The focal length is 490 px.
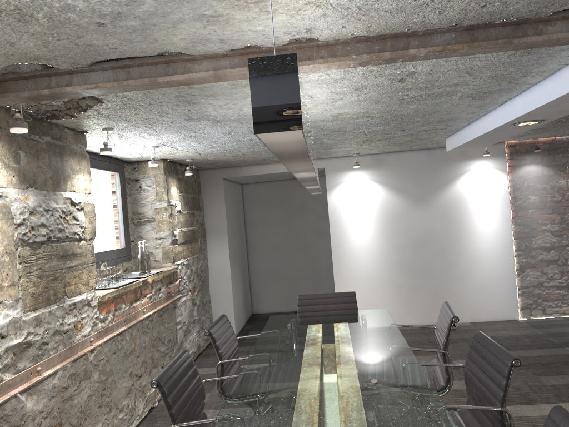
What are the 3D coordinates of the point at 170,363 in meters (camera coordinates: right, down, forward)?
(-0.54, 0.72, 2.36)

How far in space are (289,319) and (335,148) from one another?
2.17 metres

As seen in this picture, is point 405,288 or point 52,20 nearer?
point 52,20

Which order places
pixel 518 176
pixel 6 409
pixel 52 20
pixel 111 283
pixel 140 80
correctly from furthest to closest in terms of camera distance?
pixel 518 176 → pixel 111 283 → pixel 6 409 → pixel 140 80 → pixel 52 20

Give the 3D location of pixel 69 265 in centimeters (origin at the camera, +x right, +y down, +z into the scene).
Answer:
(-128, 31, 295)

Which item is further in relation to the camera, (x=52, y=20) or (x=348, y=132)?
(x=348, y=132)

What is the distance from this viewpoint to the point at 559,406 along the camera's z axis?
1.54 metres

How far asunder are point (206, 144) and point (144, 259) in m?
1.13

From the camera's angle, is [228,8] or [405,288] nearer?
[228,8]

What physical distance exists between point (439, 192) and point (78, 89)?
4.88 meters

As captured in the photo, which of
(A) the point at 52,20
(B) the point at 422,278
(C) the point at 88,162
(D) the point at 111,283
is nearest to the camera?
(A) the point at 52,20

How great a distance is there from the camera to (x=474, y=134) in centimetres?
418

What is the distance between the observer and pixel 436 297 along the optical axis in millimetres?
6024

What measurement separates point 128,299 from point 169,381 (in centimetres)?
162

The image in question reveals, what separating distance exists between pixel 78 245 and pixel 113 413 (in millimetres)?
1181

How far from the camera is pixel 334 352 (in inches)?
109

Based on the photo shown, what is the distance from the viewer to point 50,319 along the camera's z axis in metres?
2.69

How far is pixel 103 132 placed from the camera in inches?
126

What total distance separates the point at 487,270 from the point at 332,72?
450cm

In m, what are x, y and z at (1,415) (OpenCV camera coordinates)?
(-1.29, 0.92, 2.24)

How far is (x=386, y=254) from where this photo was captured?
6070 mm

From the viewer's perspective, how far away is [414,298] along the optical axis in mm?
6046

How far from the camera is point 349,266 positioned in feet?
20.0
